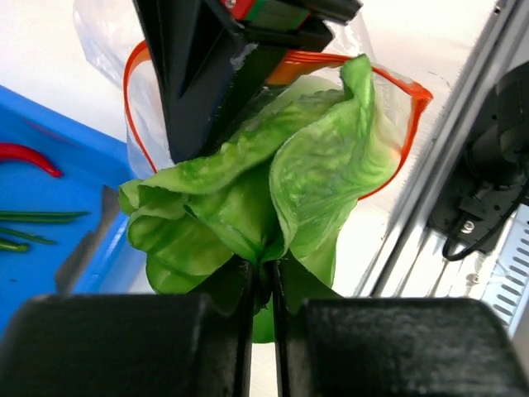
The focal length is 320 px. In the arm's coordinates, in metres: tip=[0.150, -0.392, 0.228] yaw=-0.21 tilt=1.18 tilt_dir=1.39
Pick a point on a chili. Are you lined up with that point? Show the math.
Chili: at (41, 163)
Where the gripper would land if lowered straight down: (261, 234)
Offset right in the picture ≈ -0.293 m
Offset up in the picture ≈ 0.132 m
Picture right, in the arm's axes = (cos(yaw), sin(yaw)) = (cos(-0.21), sin(-0.21)) = (0.978, -0.208)
Picture up, in the arm's axes = (-sin(yaw), cos(yaw)) = (0.208, 0.978)
Move = offset right × picture right + offset up × picture up = -0.293 × (0.978, -0.208) + 0.132 × (0.208, 0.978) = (-0.259, 0.190) m
Goal = tip + move = (0.150, -0.392) + (-0.259, 0.190) = (-0.109, -0.202) m
Distance to move = √((-0.259)² + 0.190²) = 0.321 m
Lined up (within 0.02 m)? 0.321 ≥ 0.02, so no
